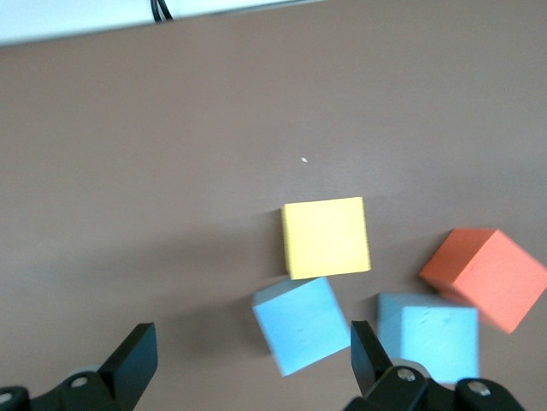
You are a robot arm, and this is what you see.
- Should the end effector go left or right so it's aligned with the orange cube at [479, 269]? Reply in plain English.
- Aligning the TCP with the orange cube at [479, 269] requires a shift to the right.
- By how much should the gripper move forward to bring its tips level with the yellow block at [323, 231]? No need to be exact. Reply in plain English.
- The forward distance from the fingertips along the approach axis to the yellow block at [323, 231] is 10 cm.
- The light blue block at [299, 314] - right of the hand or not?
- Yep.
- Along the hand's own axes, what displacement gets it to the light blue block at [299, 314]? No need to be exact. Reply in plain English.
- In the end effector's frame, the offset from the fingertips to the light blue block at [299, 314] is 3 cm to the right, 4 cm down and 9 cm forward.
